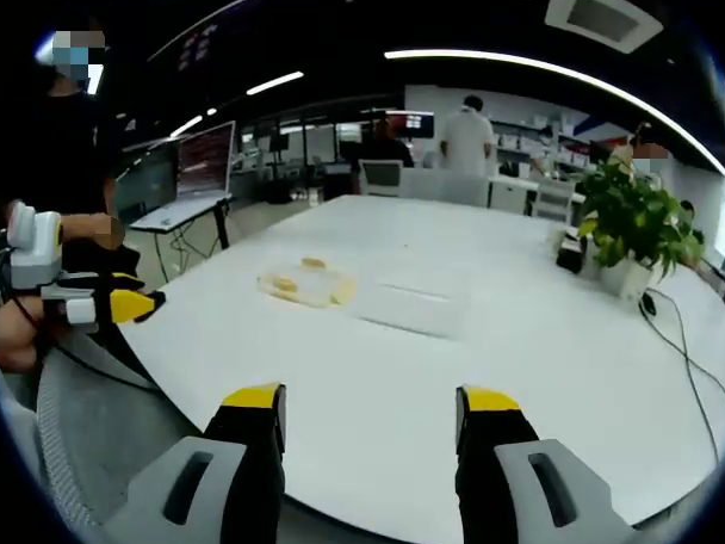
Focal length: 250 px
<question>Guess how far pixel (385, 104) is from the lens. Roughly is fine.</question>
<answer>The camera sees pixel (385, 104) at a depth of 4.73 m.</answer>
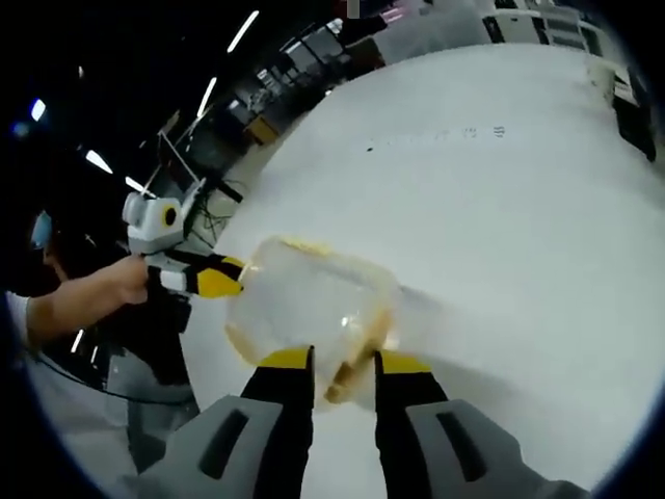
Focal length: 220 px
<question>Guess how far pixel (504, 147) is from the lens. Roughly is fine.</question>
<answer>The camera sees pixel (504, 147) at a depth of 0.18 m.</answer>
